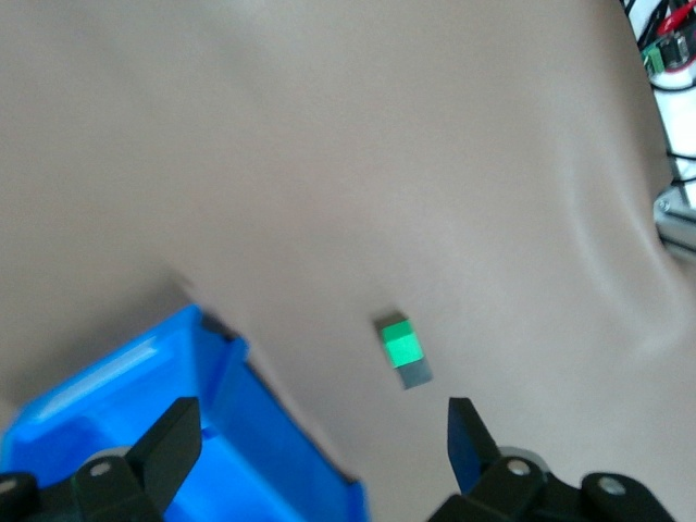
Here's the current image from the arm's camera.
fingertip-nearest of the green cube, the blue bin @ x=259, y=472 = The blue bin
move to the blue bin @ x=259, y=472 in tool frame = 7.0 cm left, 13.6 cm down and 19.1 cm forward
